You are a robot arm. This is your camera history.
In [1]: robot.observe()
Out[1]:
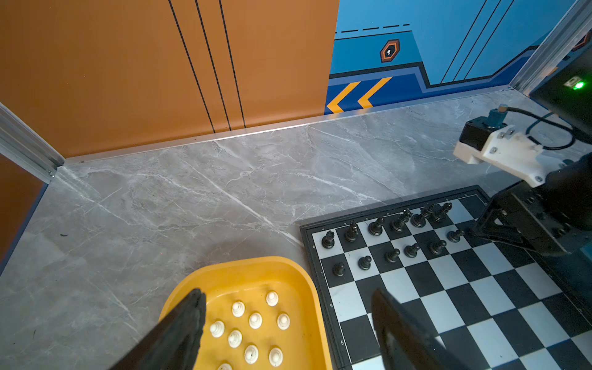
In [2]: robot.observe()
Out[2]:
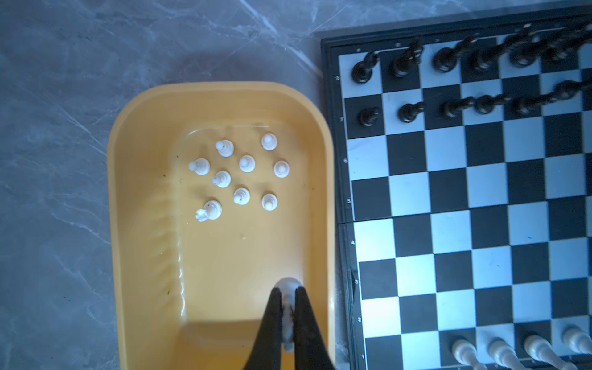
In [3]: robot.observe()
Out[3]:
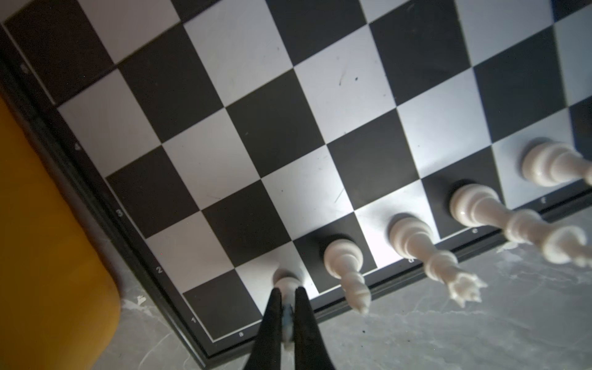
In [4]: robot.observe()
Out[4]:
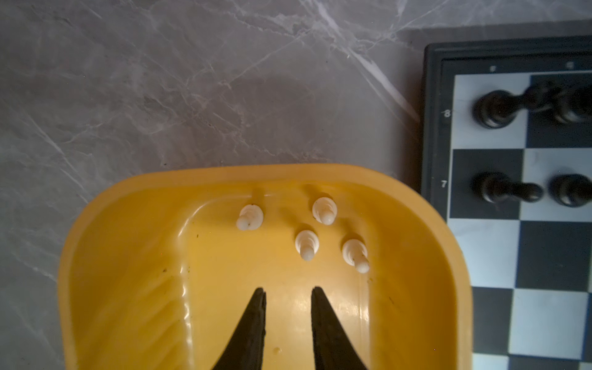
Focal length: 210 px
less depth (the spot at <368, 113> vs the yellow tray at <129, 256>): The yellow tray at <129, 256>
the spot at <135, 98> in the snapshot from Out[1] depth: 40 centimeters
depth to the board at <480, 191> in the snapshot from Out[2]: 19 centimeters
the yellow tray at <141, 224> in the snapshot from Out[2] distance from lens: 17 centimeters
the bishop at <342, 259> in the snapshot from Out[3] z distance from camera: 10 centimeters
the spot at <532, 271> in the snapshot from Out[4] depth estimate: 11 centimeters
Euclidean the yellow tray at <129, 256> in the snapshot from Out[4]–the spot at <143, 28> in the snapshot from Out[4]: 14 centimeters
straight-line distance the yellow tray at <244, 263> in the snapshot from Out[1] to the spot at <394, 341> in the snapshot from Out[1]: 19 centimeters
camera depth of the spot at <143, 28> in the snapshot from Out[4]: 14 centimeters
